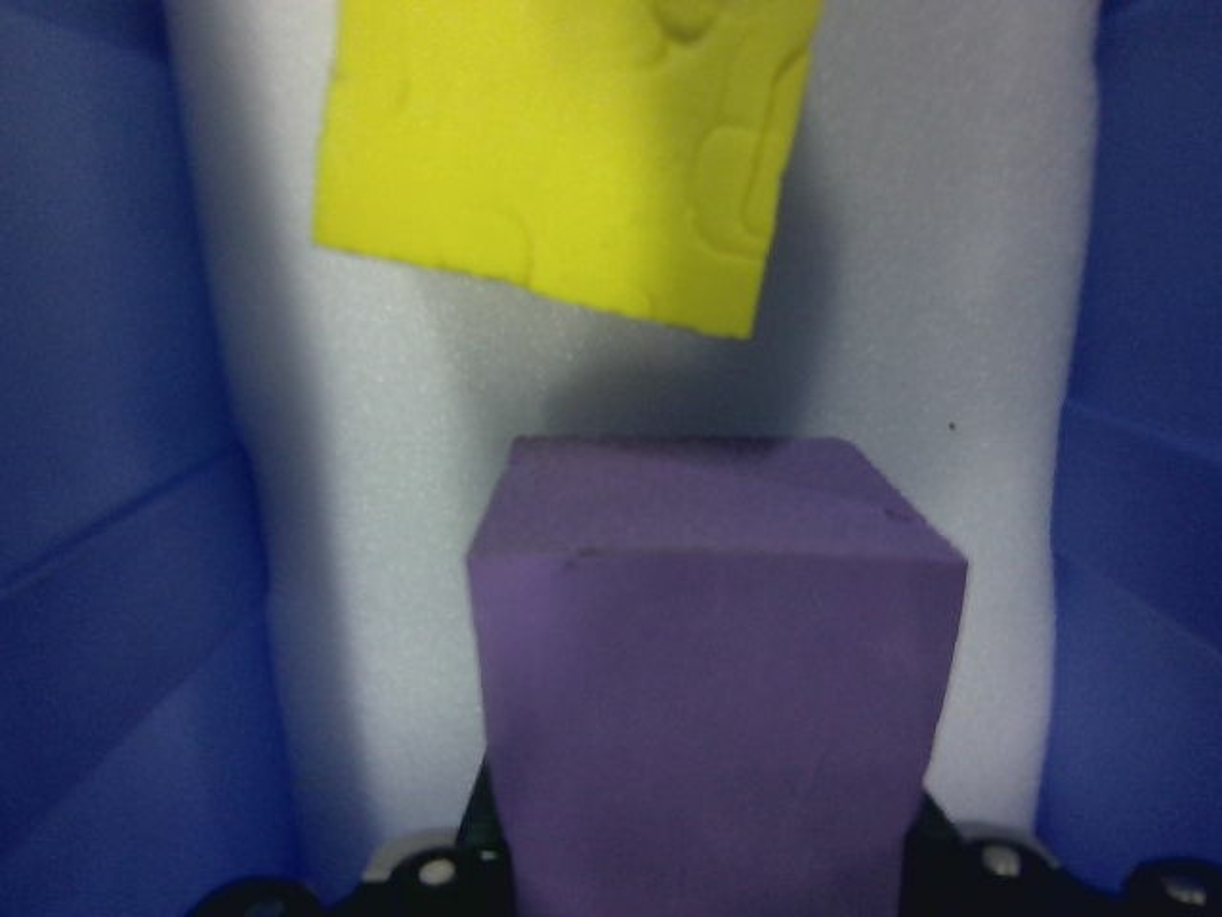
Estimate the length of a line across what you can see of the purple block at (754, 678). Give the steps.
True size ≈ 5.6 cm
Edge pixels: (482, 678), (948, 678)
Size in pixels = 948 - 482 = 466 px
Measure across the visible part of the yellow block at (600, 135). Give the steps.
True size ≈ 6.0 cm
Edge pixels: (330, 84), (784, 171)
Size in pixels = sqrt((784 - 330)^2 + (171 - 84)^2) = 462 px
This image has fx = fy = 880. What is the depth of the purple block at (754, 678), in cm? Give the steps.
Distance from the camera = focal length * true size / size in pixels = 880 * 5.6 / 466 = 10.6 cm
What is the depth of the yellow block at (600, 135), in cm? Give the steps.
Distance from the camera = focal length * true size / size in pixels = 880 * 6.0 / 462 = 11.4 cm
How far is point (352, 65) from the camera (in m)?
0.113
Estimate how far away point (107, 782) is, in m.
0.135
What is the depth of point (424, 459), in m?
0.189
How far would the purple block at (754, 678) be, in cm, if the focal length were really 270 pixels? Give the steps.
Distance from the camera = focal length * true size / size in pixels = 270 * 5.6 / 466 = 3.2 cm
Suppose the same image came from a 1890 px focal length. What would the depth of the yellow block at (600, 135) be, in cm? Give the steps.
Distance from the camera = focal length * true size / size in pixels = 1890 * 6.0 / 462 = 24.5 cm
